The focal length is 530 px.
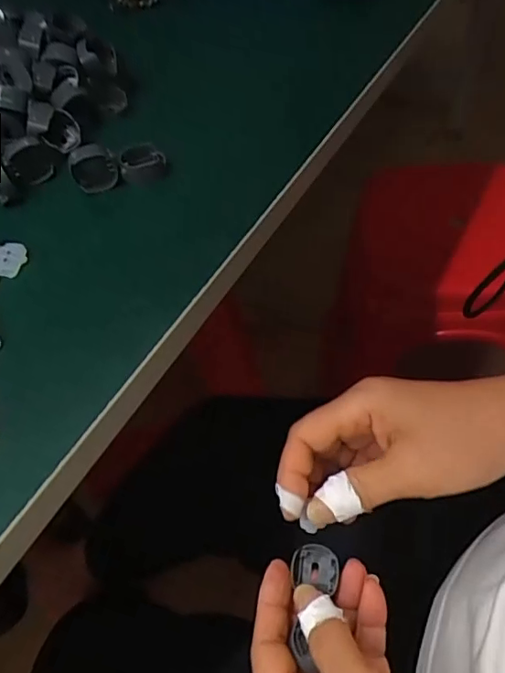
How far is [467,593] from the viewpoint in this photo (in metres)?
0.320

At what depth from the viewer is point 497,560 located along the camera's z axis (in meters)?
0.322

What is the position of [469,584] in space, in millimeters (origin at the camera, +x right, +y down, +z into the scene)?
(133, 152, 323)

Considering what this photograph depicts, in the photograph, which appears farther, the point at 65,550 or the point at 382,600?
the point at 65,550

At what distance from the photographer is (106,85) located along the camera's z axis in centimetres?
38.4

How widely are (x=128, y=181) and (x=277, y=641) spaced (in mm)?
278

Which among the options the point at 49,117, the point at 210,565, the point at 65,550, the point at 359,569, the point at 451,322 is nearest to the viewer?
the point at 359,569

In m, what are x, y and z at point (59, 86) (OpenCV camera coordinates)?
(-0.133, -0.173, 0.365)

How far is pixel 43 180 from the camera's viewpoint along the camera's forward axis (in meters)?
0.351

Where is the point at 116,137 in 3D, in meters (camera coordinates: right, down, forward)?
(-0.102, -0.149, 0.394)

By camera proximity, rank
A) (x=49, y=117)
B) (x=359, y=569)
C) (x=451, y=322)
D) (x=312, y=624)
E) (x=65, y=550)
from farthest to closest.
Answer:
(x=65, y=550), (x=451, y=322), (x=49, y=117), (x=359, y=569), (x=312, y=624)

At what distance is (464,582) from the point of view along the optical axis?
1.080 ft

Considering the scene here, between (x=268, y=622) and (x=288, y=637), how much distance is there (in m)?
0.013

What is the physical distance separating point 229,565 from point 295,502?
299 millimetres

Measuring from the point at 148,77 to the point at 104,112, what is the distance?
0.245 metres

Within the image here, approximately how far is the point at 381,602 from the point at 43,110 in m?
0.367

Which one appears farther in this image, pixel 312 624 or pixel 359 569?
pixel 359 569

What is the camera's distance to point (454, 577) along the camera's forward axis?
1.131 feet

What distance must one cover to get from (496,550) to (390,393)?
146mm

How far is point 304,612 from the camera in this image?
0.265 meters

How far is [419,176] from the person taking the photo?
76.2 cm

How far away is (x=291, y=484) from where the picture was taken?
10.76 inches

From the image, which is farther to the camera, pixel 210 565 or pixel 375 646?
pixel 210 565
